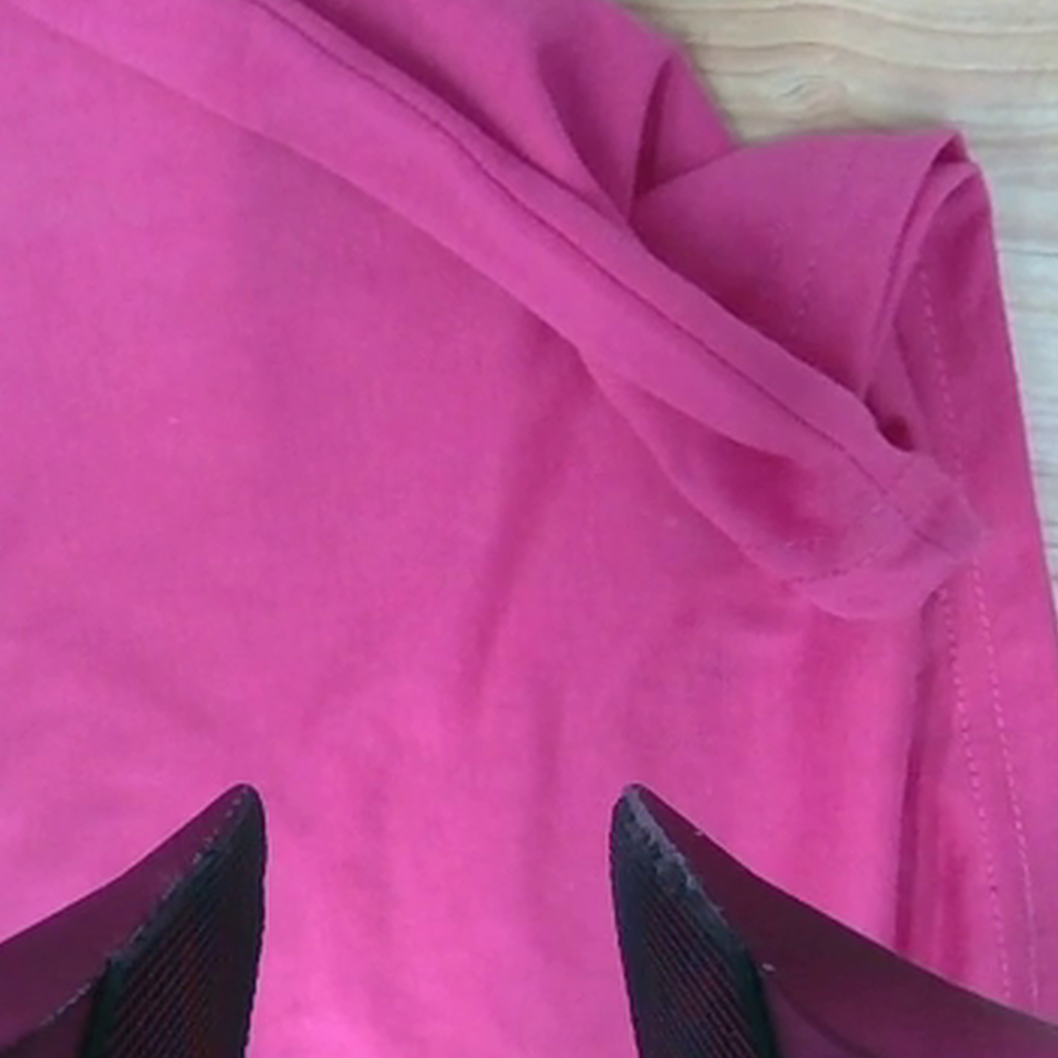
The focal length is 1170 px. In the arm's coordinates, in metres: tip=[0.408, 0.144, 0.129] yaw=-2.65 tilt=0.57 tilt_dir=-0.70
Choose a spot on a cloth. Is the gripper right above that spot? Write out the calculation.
Cloth: at (88, 381)
Spot straight below the gripper: (562, 585)
Offset right in the image ≈ -0.105 m
Offset up in the image ≈ 0.041 m
Image right, in the arm's axes = (cos(yaw), sin(yaw)) = (cos(-2.65), sin(-2.65)) = (-0.882, -0.472)
Image up, in the arm's axes = (-sin(yaw), cos(yaw)) = (0.472, -0.882)
Move = offset right * image right + offset up * image up = -0.105 * (-0.882, -0.472) + 0.041 * (0.472, -0.882) = (0.112, 0.013) m
New position = tip + move = (0.408, 0.144) + (0.112, 0.013) = (0.520, 0.157) m
Distance to move = sqrt(0.112^2 + 0.013^2) = 0.113 m
Lined up (within 0.02 m)? 0.113 >= 0.02, so no
